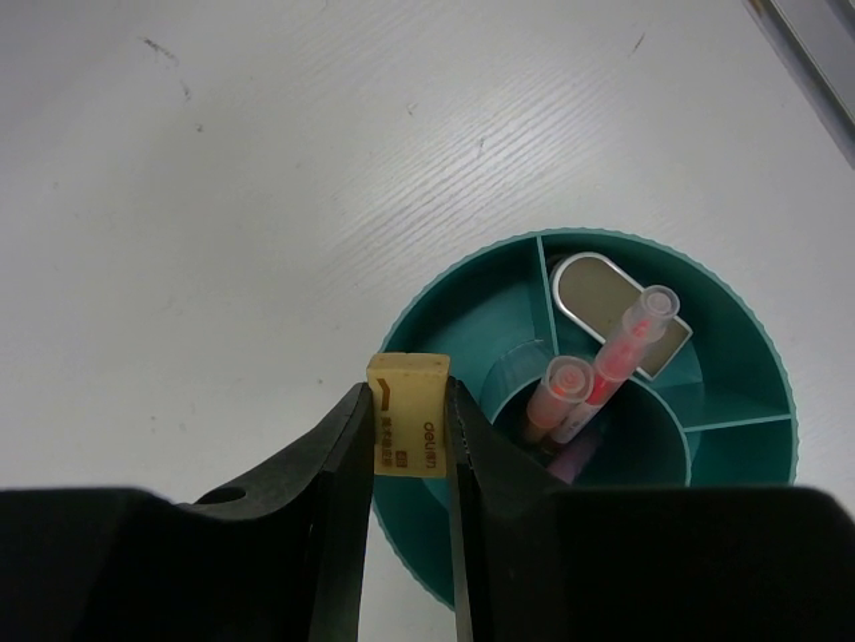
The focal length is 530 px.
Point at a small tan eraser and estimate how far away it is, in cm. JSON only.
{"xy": [409, 381], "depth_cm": 13.6}
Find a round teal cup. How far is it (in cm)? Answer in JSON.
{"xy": [461, 288], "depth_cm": 23.7}
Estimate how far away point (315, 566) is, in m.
0.074
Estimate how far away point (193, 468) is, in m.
0.298
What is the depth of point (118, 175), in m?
0.293
